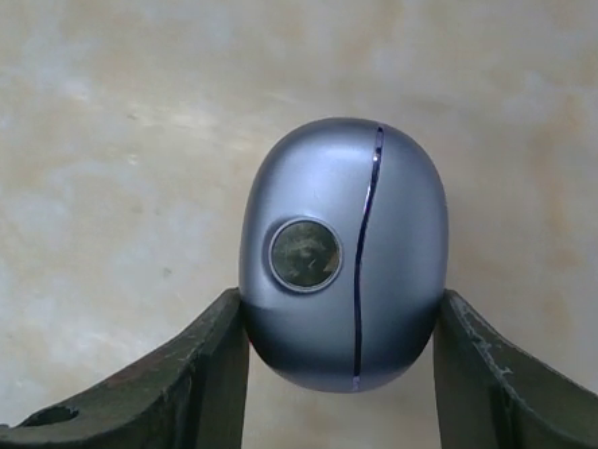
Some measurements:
How far should the jaws open to grab the silver-blue charging case?
Answer:
4.6 cm
